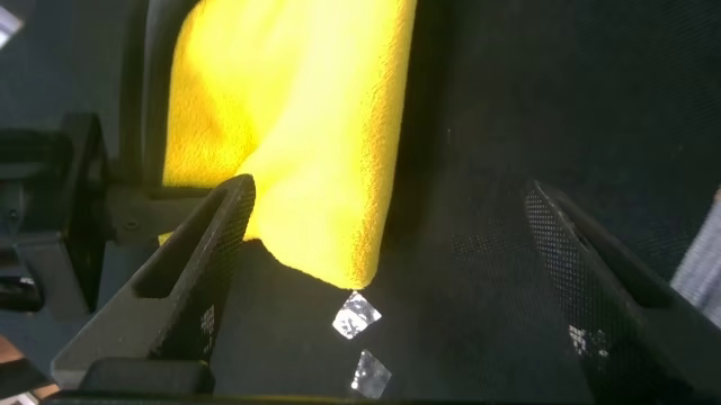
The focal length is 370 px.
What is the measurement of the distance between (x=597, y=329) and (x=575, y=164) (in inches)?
3.88

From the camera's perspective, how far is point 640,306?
3.05 inches

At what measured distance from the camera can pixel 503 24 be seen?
0.556ft

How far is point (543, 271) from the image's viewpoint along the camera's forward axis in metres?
0.170

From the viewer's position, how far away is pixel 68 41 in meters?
0.293

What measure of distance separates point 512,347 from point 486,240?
0.054 metres

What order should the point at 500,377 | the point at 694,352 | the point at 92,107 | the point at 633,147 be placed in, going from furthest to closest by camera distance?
the point at 92,107 > the point at 500,377 > the point at 633,147 > the point at 694,352

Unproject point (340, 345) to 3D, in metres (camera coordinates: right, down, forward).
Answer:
(-0.010, 0.082, 0.216)

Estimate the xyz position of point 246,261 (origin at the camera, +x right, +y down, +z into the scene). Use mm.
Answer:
(-73, 36, 239)

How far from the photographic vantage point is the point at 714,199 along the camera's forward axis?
0.144 meters

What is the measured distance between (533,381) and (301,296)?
13.2cm

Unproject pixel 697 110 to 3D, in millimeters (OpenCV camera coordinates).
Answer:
(135, -38, 144)

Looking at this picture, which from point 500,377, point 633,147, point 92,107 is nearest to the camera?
point 633,147

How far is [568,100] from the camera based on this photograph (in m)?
0.161

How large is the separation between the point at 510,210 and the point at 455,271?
0.040 m

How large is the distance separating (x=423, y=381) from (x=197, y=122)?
191 mm

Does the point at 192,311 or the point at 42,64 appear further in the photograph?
the point at 42,64

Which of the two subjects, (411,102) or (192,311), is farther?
(411,102)

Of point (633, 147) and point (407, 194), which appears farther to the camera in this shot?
point (407, 194)

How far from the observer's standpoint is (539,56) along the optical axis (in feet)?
0.540

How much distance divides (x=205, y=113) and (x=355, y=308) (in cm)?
14.1

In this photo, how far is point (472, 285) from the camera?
183mm

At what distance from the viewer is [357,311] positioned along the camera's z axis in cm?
20.9
